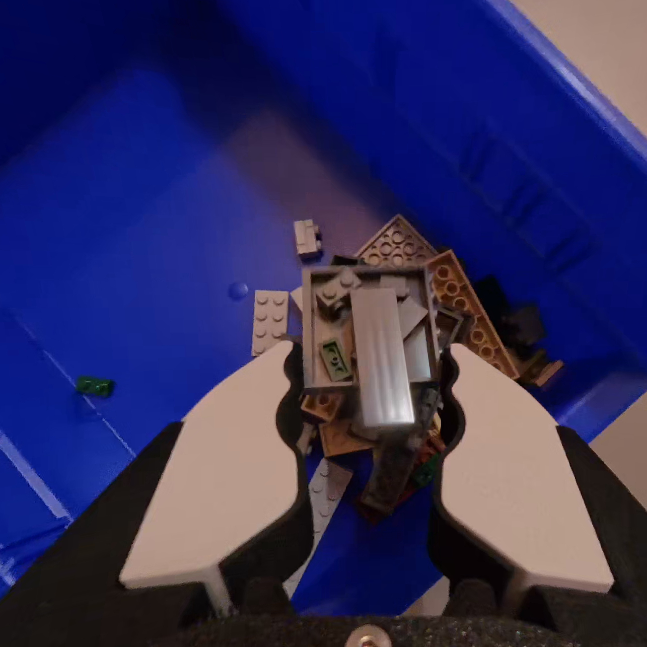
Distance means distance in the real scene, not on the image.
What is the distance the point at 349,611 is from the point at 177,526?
0.112 metres

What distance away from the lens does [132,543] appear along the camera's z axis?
65 mm

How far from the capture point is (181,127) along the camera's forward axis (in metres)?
0.233

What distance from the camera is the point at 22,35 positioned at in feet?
0.691

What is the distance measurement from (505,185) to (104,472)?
0.201m

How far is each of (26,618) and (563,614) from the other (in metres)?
0.075

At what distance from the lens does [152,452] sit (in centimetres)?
8.4

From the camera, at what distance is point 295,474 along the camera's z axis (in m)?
0.076

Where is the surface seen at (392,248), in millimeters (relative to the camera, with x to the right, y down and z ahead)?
(35, -34, 198)

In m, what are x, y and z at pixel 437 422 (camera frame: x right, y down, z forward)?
(0.051, 0.044, 0.166)

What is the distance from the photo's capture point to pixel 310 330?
0.474ft

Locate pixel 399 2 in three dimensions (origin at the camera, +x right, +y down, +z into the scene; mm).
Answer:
(24, -94, 131)

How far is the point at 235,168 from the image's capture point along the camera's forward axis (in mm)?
224

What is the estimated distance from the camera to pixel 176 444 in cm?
8.6

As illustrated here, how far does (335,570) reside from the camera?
0.562 feet

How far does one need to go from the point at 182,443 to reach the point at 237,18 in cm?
22.5
